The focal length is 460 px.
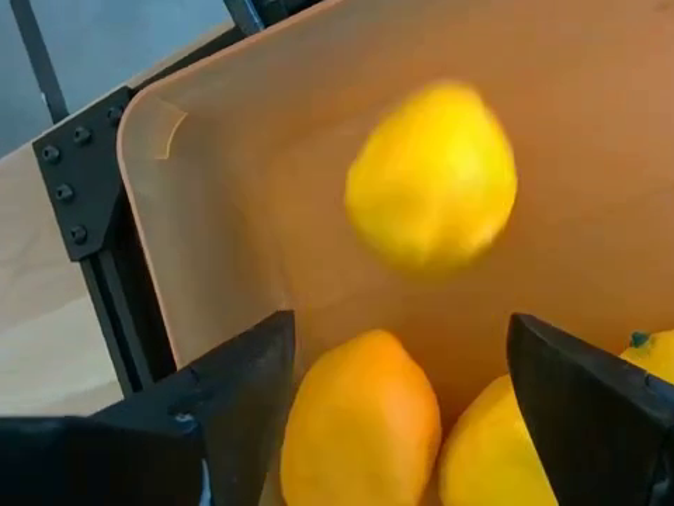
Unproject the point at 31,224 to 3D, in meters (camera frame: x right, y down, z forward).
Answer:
(-0.167, -0.016, 0.256)

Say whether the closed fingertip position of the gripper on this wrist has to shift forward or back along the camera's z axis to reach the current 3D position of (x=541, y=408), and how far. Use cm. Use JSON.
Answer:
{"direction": "back", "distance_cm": 2.2}

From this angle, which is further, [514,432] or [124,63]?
[124,63]

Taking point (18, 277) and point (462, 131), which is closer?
point (462, 131)

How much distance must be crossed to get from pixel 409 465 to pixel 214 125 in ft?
0.467

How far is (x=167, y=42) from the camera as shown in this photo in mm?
1224

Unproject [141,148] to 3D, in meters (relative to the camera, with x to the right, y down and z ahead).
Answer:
(-0.066, -0.035, 0.157)

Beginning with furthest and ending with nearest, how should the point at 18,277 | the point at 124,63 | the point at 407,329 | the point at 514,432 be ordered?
the point at 124,63
the point at 18,277
the point at 407,329
the point at 514,432

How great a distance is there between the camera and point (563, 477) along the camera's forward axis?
0.080 metres

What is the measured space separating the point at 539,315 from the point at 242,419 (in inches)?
5.11

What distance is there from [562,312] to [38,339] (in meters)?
0.267

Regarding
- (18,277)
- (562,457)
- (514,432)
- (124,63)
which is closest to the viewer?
(562,457)

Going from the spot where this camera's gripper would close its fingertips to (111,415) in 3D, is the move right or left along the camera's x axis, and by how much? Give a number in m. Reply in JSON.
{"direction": "left", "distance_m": 0.046}

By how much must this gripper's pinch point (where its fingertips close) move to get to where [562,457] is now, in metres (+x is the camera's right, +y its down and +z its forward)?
(0.025, 0.017, -0.029)

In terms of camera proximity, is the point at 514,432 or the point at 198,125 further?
the point at 198,125

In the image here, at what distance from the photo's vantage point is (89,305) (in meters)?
0.243

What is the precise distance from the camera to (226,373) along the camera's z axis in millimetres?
76

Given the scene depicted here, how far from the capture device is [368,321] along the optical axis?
0.192 metres

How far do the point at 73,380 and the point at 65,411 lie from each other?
20mm

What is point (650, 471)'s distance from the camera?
0.191 feet

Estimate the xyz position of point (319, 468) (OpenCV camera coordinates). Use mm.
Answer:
(-6, 71, 148)

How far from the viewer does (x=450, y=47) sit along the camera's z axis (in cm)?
16.5

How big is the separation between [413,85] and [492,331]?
3.97 inches

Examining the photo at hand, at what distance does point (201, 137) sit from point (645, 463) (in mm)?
170

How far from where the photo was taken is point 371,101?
185 mm

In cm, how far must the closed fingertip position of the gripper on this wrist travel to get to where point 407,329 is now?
8.0

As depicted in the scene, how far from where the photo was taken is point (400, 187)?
143 mm
